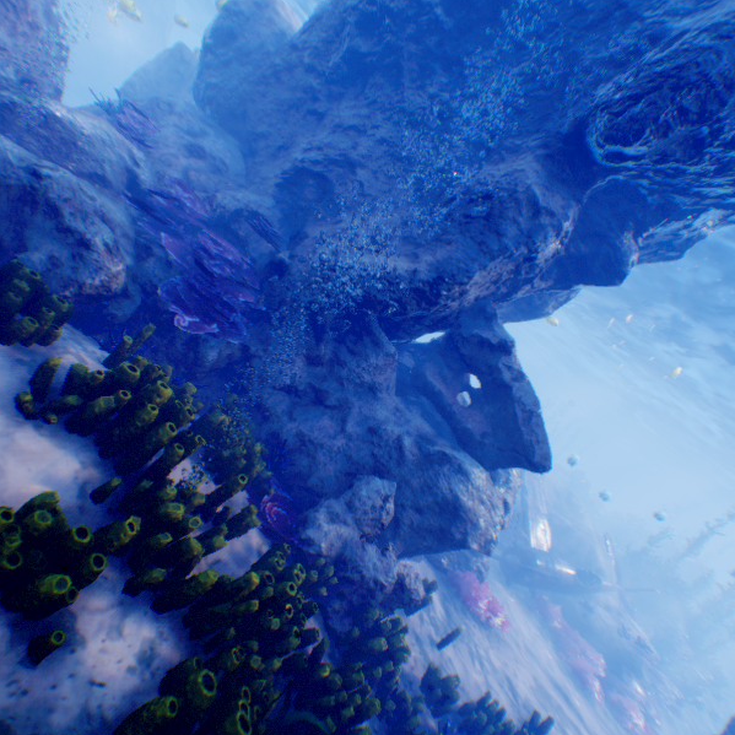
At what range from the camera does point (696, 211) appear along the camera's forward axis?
7.70 metres

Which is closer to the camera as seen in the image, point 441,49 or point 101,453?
point 101,453

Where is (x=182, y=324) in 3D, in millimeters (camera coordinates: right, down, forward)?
(-2659, -618, 5673)

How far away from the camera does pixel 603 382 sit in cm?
4491

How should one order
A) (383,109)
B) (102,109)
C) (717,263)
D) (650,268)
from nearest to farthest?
(383,109)
(102,109)
(717,263)
(650,268)

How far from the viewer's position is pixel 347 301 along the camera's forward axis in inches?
275

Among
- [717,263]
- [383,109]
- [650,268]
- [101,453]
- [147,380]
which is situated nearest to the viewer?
[101,453]

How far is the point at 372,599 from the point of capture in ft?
18.2

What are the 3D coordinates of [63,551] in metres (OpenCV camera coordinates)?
(-2.04, 1.24, 2.67)

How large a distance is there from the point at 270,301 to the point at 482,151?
5.03 meters

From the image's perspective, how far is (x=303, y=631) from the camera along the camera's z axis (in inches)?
173

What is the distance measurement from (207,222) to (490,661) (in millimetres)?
11285

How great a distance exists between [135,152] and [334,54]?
192 inches

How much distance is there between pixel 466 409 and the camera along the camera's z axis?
7852mm

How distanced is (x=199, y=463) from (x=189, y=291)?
10.1ft

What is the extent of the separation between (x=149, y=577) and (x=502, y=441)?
5.99 meters

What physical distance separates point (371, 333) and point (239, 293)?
2.52 metres

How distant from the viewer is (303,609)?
4494 mm

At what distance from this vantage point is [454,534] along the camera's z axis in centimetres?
699

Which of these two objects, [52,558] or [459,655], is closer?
[52,558]

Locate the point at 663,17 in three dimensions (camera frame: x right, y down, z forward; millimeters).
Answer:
(4302, -5083, 5633)

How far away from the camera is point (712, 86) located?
4.75m

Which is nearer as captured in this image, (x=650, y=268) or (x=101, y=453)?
(x=101, y=453)
